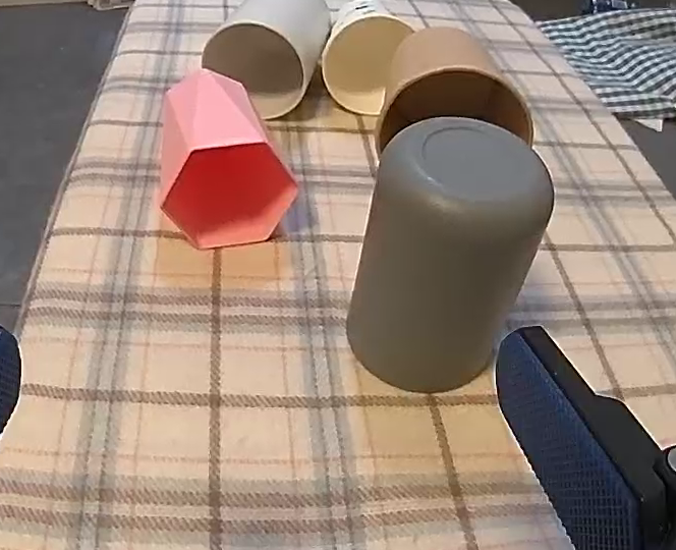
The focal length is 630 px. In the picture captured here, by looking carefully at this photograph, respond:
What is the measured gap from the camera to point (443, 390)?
274 millimetres

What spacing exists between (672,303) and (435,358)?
0.164 metres

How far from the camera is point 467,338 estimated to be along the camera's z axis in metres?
0.250

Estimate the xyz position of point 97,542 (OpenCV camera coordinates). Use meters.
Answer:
(-0.084, 0.103, 0.206)

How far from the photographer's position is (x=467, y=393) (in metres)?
0.275

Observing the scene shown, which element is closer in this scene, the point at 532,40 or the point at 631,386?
the point at 631,386

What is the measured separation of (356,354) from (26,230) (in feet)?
3.034

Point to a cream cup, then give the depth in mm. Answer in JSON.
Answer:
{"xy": [368, 68], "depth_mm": 407}

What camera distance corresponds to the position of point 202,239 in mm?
315

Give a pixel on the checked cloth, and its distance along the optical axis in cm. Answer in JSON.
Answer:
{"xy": [238, 529], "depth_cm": 22.0}

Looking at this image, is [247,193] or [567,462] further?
[247,193]

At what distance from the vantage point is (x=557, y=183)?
1.281 ft

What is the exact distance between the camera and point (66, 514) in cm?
21.1

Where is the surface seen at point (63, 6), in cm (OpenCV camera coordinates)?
(-84.8, -81.6, 167.9)

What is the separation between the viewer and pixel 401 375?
0.881 feet

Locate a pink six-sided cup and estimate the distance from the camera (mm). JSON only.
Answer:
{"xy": [224, 162], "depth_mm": 287}

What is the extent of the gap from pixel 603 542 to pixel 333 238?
0.268 meters

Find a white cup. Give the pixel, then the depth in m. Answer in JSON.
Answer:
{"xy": [266, 62], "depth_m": 0.398}

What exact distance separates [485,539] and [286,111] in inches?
11.43

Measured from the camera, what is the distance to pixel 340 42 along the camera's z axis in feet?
1.283

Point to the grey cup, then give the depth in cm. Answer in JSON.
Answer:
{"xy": [448, 256], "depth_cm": 21.7}

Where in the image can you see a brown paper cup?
[453, 96]

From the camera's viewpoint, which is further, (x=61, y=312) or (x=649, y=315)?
(x=649, y=315)
